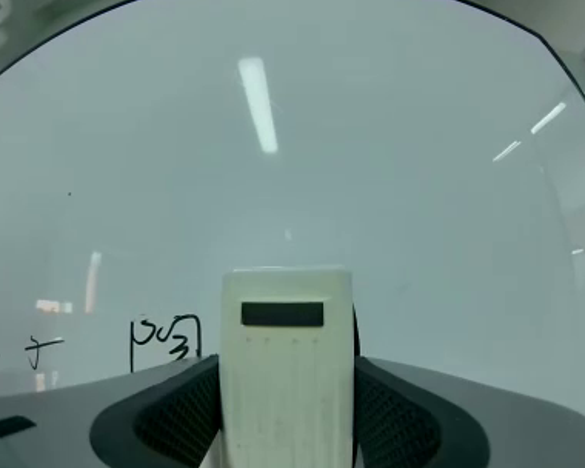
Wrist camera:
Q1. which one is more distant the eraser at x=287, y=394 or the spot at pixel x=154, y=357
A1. spot at pixel x=154, y=357

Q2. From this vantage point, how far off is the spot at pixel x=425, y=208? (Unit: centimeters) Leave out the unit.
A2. 13.1

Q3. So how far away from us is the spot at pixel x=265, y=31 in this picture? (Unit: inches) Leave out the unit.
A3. 7.5

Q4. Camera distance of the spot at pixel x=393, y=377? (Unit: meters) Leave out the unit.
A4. 0.067

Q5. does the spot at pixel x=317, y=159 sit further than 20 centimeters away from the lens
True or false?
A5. False

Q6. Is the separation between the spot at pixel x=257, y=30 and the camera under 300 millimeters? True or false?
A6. True

